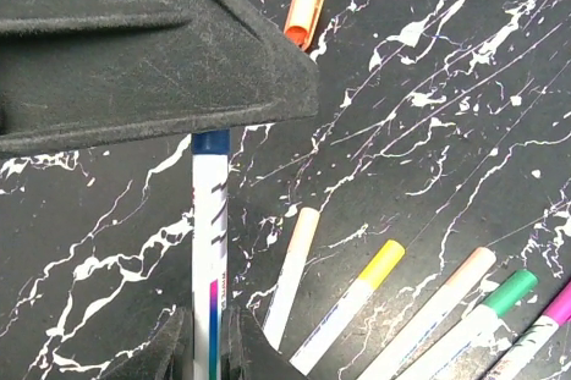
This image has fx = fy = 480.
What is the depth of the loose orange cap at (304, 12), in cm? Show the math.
True span ≈ 2.2 cm
Opposite edges: (288, 8), (319, 16)
Span in pixels = √((319 - 288)² + (16 - 8)²) = 32 px
Distance = focal length · true span / span in pixels = 480 · 2.2 / 32 = 33.0 cm
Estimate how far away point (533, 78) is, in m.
0.294
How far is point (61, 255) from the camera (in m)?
0.340
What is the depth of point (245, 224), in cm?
31.5
